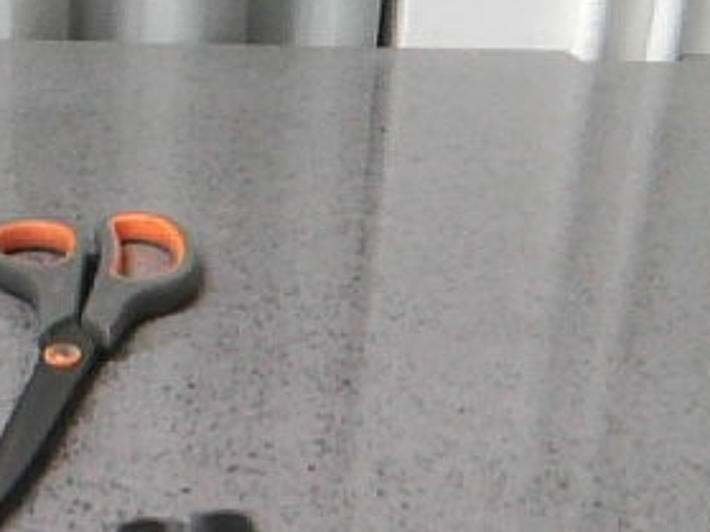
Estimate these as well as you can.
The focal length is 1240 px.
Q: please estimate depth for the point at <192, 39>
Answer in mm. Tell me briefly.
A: That's 791 mm.
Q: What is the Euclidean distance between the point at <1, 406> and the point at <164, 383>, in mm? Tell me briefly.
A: Somewhere around 48 mm.
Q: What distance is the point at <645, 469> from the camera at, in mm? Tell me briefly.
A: Depth: 343 mm.
